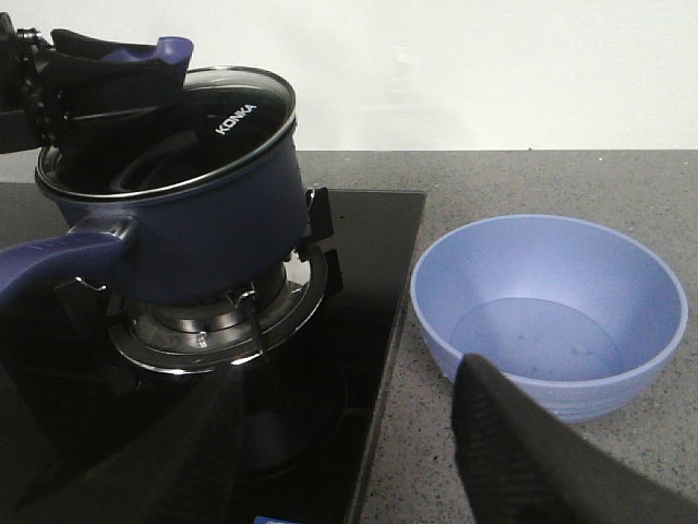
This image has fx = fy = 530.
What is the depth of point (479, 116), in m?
0.592
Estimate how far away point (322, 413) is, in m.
0.342
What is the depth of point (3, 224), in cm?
60.0
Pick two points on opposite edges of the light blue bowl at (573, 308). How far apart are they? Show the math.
Actual span ≈ 14.7 cm
Edges: (417, 264), (671, 354)
Apparent span = √((671 − 417)² + (354 − 264)²) = 269 px
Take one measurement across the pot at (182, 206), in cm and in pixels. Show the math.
Actual span ≈ 12.3 cm
Edges: (152, 112), (154, 302)
Apparent span = √((154 − 152)² + (302 − 112)²) = 190 px
